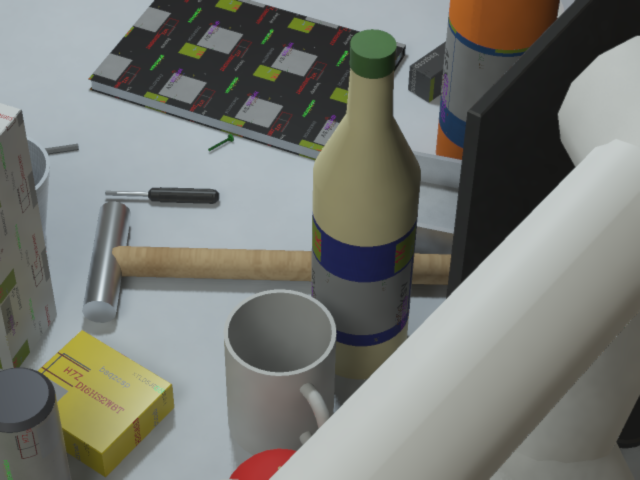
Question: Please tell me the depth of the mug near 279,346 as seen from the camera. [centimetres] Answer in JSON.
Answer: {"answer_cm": 114}

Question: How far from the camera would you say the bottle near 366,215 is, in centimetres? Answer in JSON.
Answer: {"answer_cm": 104}

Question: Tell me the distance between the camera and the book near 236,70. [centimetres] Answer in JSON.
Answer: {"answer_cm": 140}

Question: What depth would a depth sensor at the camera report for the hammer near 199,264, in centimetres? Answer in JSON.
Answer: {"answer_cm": 122}

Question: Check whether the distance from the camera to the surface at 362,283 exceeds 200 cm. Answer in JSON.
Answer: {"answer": false}

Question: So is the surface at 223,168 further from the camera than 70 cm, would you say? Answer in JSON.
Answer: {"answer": true}

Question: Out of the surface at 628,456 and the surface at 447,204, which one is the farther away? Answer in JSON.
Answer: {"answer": "surface at 447,204"}

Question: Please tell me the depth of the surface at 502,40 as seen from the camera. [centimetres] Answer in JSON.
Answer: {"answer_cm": 120}

